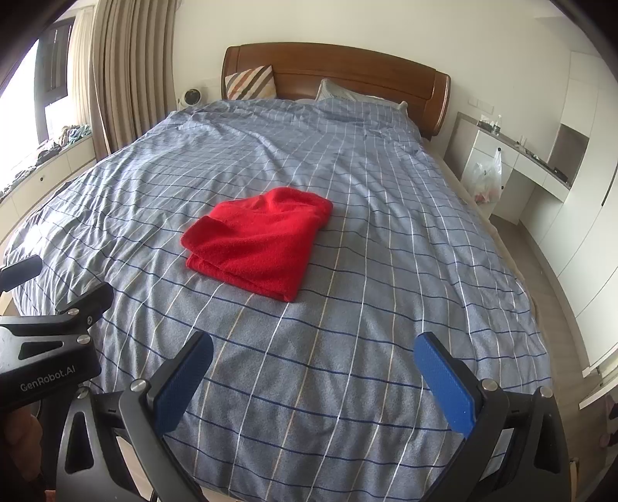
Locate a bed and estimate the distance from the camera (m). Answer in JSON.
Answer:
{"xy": [386, 231], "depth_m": 0.454}

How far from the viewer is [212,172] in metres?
0.559

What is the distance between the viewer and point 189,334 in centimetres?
25.2

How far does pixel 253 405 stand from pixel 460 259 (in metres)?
0.445

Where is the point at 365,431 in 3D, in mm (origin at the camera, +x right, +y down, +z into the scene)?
(58, 183, 210)

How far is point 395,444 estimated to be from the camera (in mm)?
201

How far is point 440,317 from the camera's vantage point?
1.050 feet

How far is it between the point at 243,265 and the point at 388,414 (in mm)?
257

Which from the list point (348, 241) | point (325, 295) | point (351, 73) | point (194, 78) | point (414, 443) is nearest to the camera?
point (414, 443)

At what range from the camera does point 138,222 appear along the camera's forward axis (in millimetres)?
388

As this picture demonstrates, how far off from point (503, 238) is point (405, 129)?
1.430 metres

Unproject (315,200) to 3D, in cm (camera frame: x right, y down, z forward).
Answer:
(0.6, -12.6, 45.2)

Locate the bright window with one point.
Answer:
(19,96)

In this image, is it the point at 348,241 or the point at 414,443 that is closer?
the point at 414,443

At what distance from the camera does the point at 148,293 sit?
283mm

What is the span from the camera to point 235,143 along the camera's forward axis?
0.762 meters

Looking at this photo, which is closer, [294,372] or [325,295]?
[294,372]

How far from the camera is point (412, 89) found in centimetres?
128.7

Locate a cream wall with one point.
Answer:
(347,23)

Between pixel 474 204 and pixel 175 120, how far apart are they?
150.5 centimetres
